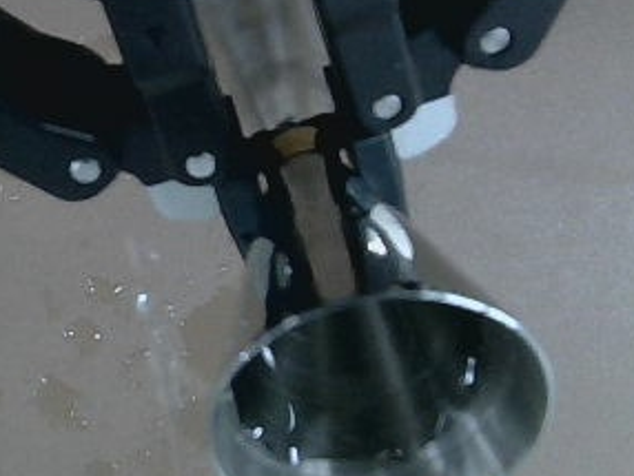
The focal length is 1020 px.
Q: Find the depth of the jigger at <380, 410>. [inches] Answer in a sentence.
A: Measured from the camera, the jigger at <380, 410> is 6.4 inches away.
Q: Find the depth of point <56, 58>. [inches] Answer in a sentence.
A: Measured from the camera, point <56, 58> is 6.4 inches away.
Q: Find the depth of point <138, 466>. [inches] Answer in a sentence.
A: Measured from the camera, point <138, 466> is 15.0 inches away.
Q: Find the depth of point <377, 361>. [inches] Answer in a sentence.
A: Measured from the camera, point <377, 361> is 6.3 inches away.
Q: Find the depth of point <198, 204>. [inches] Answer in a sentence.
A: Measured from the camera, point <198, 204> is 7.0 inches away.
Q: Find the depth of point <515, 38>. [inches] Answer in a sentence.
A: Measured from the camera, point <515, 38> is 6.3 inches away.
